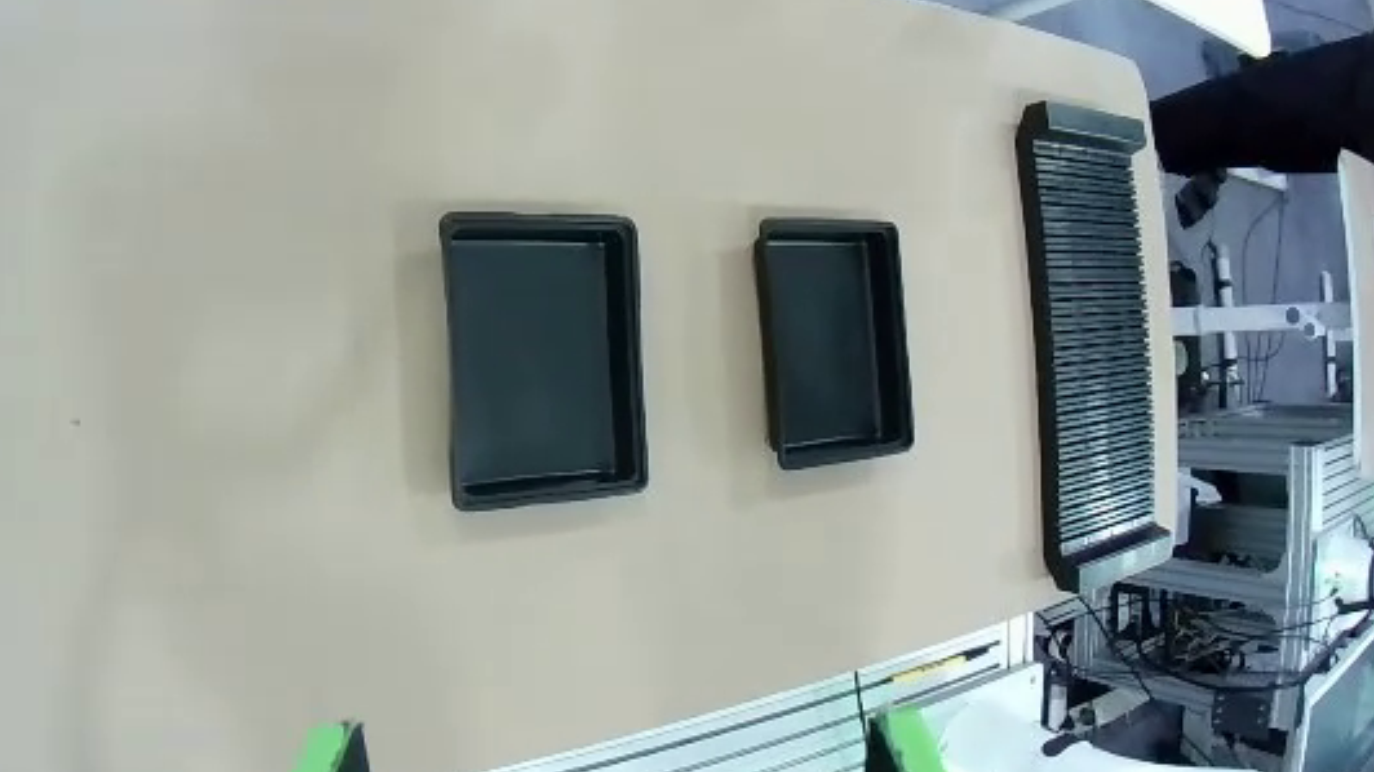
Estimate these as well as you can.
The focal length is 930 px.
| max dimension of the black tray near 541,285 | 19.1 cm |
| width across the black tray near 541,285 | 12.7 cm |
| camera depth of the black tray near 541,285 | 62.9 cm |
